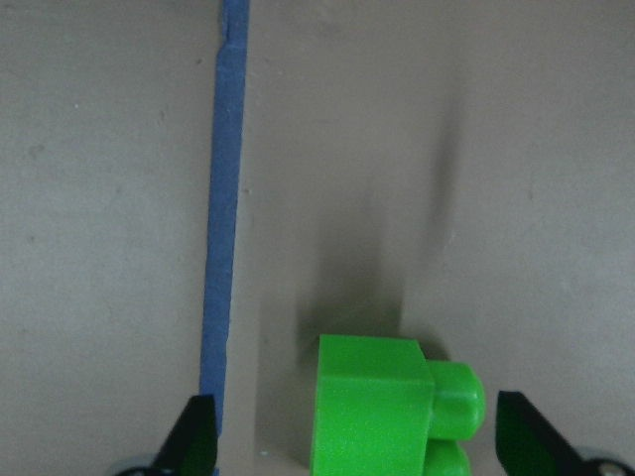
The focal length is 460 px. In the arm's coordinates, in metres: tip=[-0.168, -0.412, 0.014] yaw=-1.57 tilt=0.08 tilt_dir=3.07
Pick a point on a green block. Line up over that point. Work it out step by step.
Green block: at (389, 406)
Spot straight below the gripper: (353, 403)
Gap right in the image ≈ 0.011 m
Gap up in the image ≈ 0.005 m
Image right, in the arm's axes = (cos(yaw), sin(yaw)) = (cos(-1.57), sin(-1.57)) = (0.001, -1.000)
Image up, in the arm's axes = (-sin(yaw), cos(yaw)) = (1.000, 0.001)
Move = gap right × image right + gap up × image up = 0.011 × (0.001, -1.000) + 0.005 × (1.000, 0.001) = (0.005, -0.011) m
New position = tip + move = (-0.168, -0.412) + (0.005, -0.011) = (-0.163, -0.423) m
Distance to move = √(0.005² + (-0.011)²) = 0.012 m
Lined up to begin with (within 0.02 m)? 0.012 < 0.02, so yes
